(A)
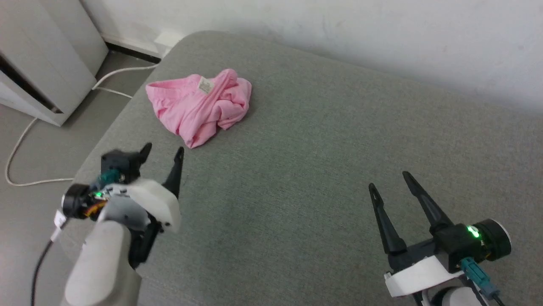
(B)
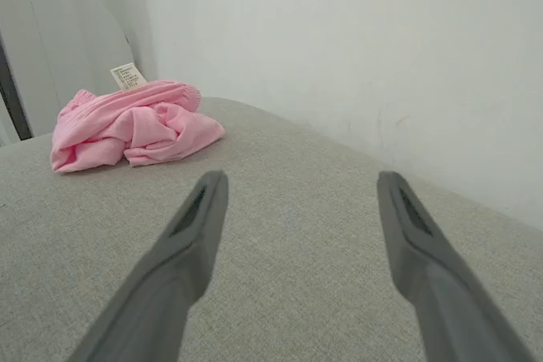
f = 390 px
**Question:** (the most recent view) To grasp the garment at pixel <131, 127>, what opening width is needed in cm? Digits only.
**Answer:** 7.7

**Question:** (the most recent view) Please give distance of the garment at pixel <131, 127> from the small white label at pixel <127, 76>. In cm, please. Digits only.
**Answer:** 5.4

